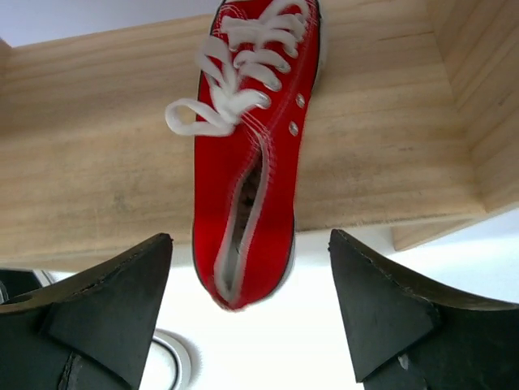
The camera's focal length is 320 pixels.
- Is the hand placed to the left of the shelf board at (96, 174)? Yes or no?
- no
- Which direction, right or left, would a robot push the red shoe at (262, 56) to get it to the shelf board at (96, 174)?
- left
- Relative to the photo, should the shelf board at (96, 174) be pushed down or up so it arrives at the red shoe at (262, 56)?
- up
